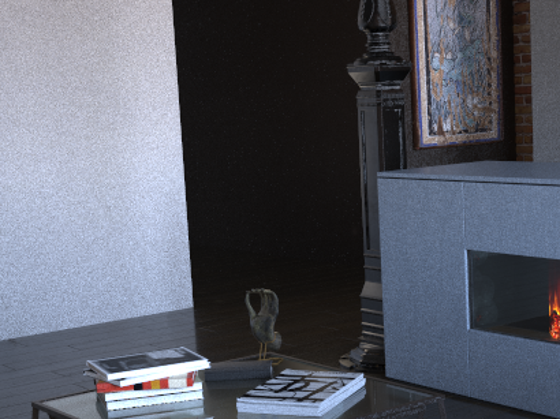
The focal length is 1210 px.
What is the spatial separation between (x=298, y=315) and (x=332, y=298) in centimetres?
52

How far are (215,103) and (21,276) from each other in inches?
130

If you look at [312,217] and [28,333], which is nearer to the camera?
[28,333]

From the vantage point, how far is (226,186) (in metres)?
9.19

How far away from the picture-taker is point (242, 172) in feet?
29.5

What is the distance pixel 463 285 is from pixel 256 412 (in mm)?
1676

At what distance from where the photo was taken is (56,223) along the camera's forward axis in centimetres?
630

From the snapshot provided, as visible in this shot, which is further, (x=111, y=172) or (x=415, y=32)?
(x=415, y=32)

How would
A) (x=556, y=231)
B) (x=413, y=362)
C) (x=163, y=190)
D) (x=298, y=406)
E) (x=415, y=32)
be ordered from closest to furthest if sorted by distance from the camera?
(x=298, y=406)
(x=556, y=231)
(x=413, y=362)
(x=163, y=190)
(x=415, y=32)

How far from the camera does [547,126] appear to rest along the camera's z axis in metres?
7.05

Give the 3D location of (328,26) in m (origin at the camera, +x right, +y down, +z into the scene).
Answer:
(0.32, -1.19, 7.98)

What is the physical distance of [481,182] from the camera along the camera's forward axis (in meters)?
4.31

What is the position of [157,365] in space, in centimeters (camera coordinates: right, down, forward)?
(-31, 40, 309)

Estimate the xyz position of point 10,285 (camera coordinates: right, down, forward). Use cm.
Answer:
(-135, 39, 617)

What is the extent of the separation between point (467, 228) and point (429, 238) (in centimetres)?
21

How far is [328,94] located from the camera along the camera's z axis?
26.4 ft

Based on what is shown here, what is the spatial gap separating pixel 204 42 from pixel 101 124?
2.94 m

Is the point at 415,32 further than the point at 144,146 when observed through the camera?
Yes

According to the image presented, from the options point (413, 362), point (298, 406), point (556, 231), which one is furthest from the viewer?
point (413, 362)

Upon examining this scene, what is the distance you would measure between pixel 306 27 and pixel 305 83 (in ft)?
1.21

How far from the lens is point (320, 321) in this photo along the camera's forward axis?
6165mm

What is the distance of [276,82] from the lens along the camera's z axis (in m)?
8.52

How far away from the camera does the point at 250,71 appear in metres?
8.77
